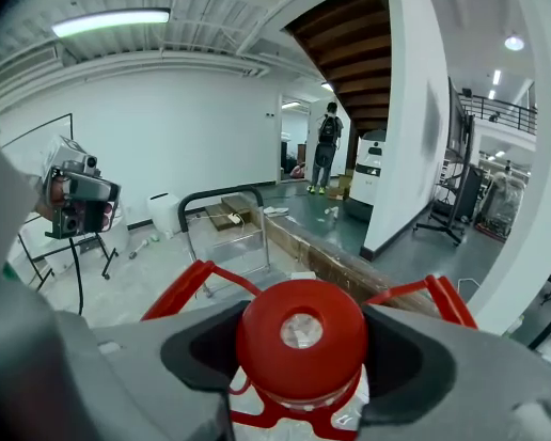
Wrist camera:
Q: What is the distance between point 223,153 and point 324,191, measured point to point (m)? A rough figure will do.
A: approx. 2.0 m
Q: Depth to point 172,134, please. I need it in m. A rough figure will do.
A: approx. 2.3 m
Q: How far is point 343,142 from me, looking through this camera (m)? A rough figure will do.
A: approx. 4.0 m
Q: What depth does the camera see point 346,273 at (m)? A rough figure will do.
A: approx. 1.1 m
